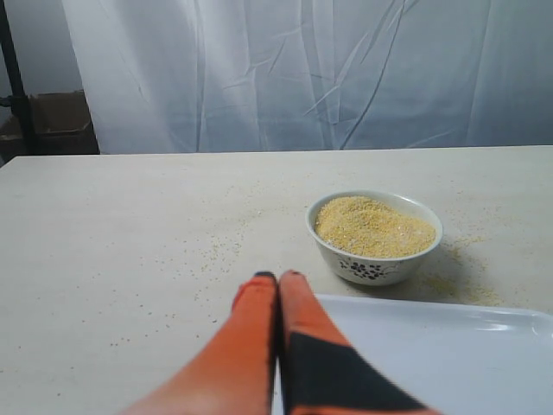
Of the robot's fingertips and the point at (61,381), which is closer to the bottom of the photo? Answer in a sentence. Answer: The point at (61,381) is closer to the bottom edge than the robot's fingertips.
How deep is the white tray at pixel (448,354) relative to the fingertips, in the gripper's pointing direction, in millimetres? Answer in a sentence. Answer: Looking down the gripper's axis, the fingertips are behind the white tray at pixel (448,354) by 175 mm.
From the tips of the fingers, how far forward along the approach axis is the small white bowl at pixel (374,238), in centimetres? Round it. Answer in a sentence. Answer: Ignoring sideways offset, the small white bowl at pixel (374,238) is ahead of the fingertips along the gripper's axis by 28 cm.
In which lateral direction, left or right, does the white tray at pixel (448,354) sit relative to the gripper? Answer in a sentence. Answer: Horizontally, the white tray at pixel (448,354) is offset from the gripper to the right.
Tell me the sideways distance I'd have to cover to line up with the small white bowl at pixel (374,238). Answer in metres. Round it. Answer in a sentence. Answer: To line the gripper up with the small white bowl at pixel (374,238), it needs to move 0.10 m right.
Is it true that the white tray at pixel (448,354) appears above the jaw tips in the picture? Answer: No.
